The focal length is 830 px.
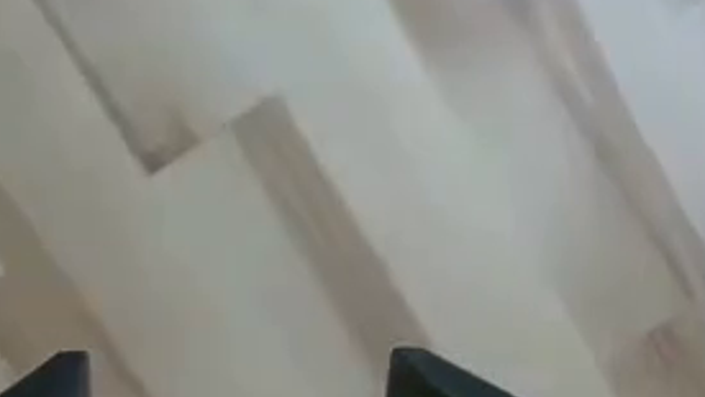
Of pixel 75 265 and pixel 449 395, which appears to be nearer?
pixel 449 395

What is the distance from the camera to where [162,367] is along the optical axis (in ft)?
0.682

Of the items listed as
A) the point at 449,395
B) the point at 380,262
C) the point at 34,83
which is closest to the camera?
the point at 449,395

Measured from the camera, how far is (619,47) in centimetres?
28.6

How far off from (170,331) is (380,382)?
64 millimetres

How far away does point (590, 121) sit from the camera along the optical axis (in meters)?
0.279

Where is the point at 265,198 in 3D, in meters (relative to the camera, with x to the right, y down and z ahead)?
(-0.024, 0.000, 0.225)

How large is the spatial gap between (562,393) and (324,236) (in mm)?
93

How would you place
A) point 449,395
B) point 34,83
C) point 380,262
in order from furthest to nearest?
point 380,262
point 34,83
point 449,395

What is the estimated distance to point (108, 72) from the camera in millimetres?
206

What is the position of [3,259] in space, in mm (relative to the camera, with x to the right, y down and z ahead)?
(-84, 15, 190)

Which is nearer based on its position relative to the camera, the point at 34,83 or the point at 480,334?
the point at 34,83

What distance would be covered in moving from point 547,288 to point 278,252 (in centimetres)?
8.9

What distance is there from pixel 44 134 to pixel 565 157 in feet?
0.518

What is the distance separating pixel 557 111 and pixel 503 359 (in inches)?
3.05

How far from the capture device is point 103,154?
0.670 ft

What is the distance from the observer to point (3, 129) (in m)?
0.193

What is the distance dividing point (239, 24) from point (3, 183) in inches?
2.98

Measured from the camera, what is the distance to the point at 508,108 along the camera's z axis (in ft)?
0.868

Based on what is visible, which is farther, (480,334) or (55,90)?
(480,334)

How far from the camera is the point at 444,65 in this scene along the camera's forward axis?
25.4 centimetres

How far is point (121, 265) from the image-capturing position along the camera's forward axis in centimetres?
20.4

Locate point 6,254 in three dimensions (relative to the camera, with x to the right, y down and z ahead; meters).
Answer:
(-0.083, 0.013, 0.191)
